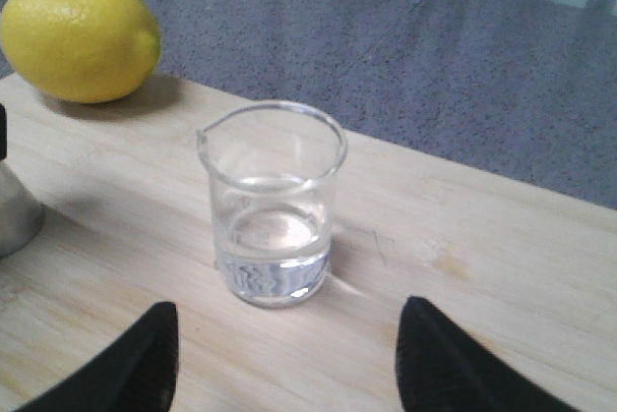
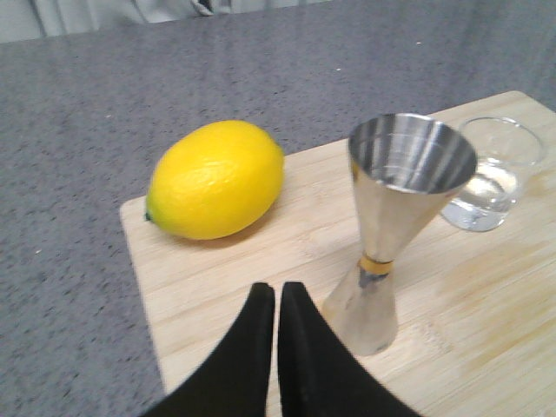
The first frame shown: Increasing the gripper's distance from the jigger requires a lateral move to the right.
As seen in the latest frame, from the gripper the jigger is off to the right.
